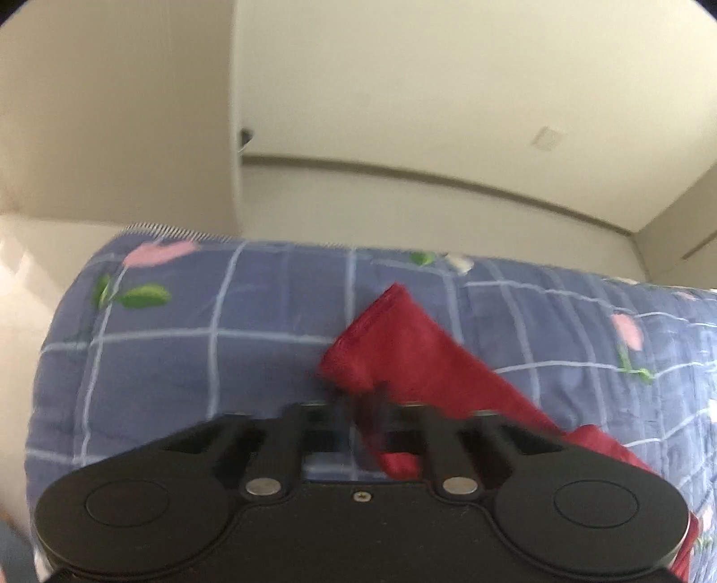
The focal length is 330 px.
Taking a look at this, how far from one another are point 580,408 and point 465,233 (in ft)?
3.058

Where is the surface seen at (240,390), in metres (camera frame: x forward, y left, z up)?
(0.160, 0.063, -0.042)

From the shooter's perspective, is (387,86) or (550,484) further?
(387,86)

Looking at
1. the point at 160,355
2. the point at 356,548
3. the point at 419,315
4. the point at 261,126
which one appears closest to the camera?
the point at 356,548

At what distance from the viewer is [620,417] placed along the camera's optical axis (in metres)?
0.226

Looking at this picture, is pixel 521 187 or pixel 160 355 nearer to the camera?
pixel 160 355

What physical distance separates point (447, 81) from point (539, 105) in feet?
1.003

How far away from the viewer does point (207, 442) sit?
0.257 feet

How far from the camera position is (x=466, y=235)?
106.7 centimetres

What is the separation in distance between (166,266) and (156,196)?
64.1cm

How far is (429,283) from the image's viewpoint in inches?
9.30

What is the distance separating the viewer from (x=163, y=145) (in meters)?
0.537

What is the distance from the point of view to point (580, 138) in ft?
2.838

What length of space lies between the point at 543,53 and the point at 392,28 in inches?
16.13

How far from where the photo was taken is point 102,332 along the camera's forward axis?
0.152 m

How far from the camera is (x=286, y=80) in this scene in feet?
2.216

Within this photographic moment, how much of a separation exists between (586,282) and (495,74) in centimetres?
71.5

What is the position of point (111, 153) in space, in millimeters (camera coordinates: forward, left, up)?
(508, 539, 333)

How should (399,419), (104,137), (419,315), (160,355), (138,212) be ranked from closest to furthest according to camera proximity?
1. (399,419)
2. (160,355)
3. (419,315)
4. (104,137)
5. (138,212)

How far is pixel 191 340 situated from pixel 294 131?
2.792ft

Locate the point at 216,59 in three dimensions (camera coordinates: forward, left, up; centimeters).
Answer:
(40.3, 24.4, 41.4)

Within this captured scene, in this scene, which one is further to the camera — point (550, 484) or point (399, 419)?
point (399, 419)

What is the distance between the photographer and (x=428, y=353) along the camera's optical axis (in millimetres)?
177
